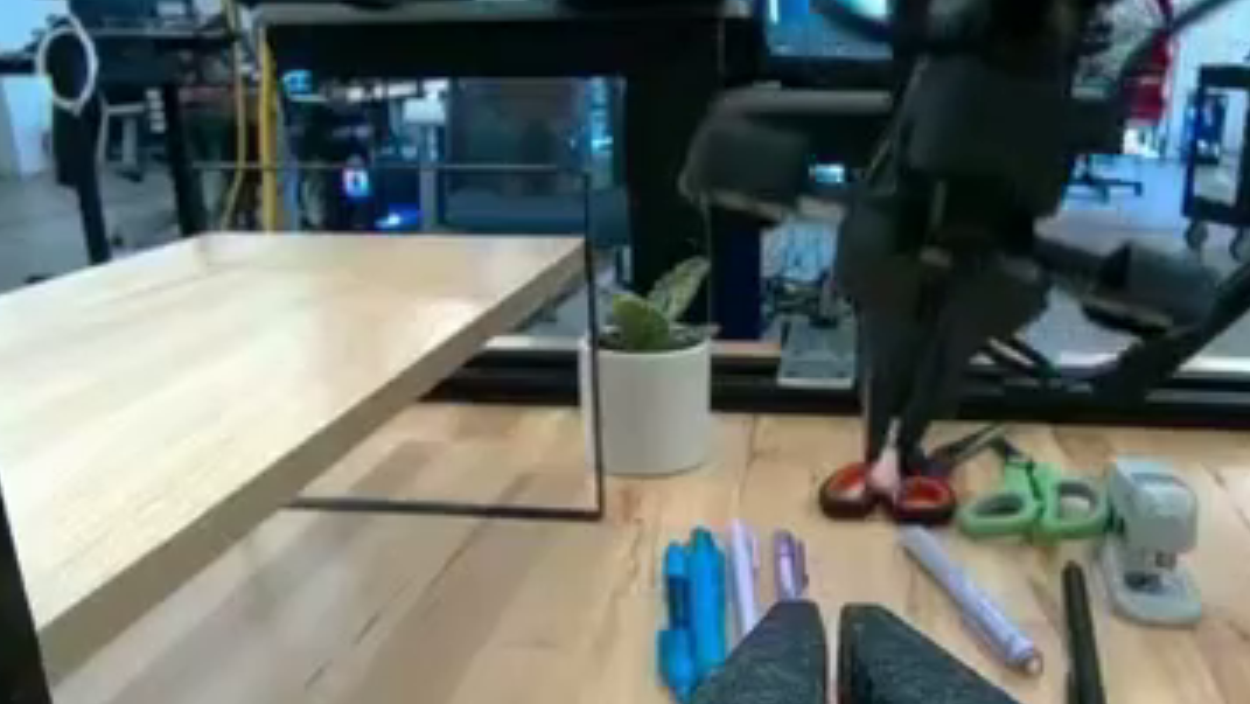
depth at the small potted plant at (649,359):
25.0 in
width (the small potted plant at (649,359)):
2.6 in
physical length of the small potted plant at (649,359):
4.0 in
